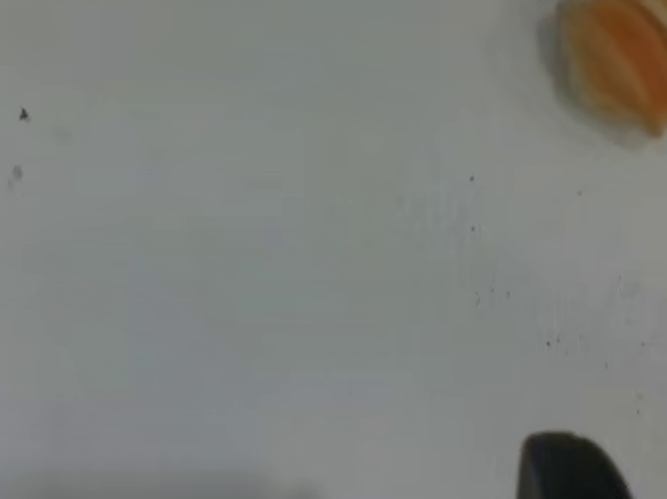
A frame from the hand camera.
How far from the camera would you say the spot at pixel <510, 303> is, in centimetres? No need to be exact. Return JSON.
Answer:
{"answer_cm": 41}
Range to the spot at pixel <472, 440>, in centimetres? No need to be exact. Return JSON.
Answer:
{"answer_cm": 40}
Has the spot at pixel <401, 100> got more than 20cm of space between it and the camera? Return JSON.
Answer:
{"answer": true}
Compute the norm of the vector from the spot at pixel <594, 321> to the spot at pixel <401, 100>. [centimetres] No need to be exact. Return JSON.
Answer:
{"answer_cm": 10}
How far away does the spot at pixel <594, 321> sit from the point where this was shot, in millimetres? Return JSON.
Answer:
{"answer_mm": 412}
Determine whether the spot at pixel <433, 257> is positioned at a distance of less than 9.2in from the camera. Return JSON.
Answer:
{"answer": false}
